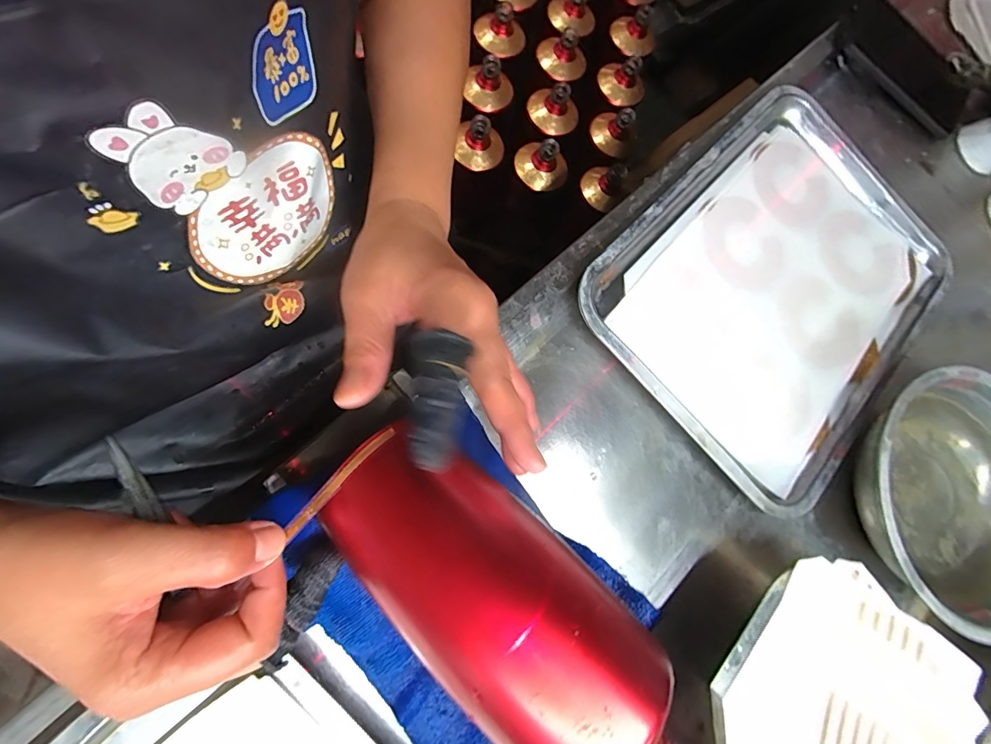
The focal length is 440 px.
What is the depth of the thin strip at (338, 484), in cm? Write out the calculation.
Edge pixels: (392, 425), (285, 534)
True size ≈ 7.2 cm
Size in pixels = sqrt((392 - 285)^2 + (534 - 425)^2) = 153 px
Depth = focal length * true size / size in pixels = 440 * 7.2 / 153 = 20.7 cm
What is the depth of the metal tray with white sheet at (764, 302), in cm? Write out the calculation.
Edge pixels: (612, 242), (835, 474)
True size ≈ 28.5 cm
Size in pixels = sqrt((835 - 612)^2 + (474 - 242)^2) = 322 px
Depth = focal length * true size / size in pixels = 440 * 28.5 / 322 = 38.9 cm
